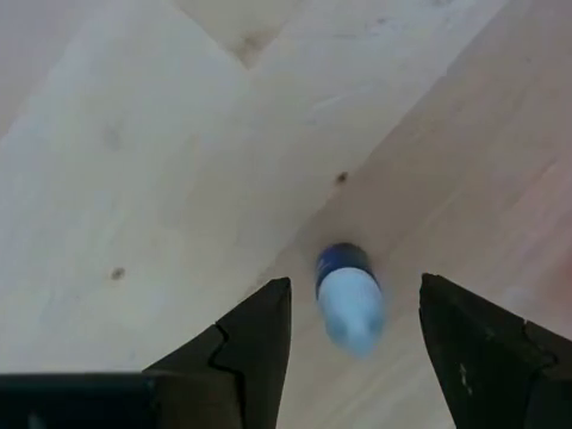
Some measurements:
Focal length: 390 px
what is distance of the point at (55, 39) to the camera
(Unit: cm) 12.1 cm
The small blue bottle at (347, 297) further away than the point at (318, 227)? no
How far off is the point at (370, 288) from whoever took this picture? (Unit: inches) 3.9 in
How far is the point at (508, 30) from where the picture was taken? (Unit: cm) 11.1 cm
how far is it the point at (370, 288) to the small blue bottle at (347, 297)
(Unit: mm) 7 mm
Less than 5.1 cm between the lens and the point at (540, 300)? no
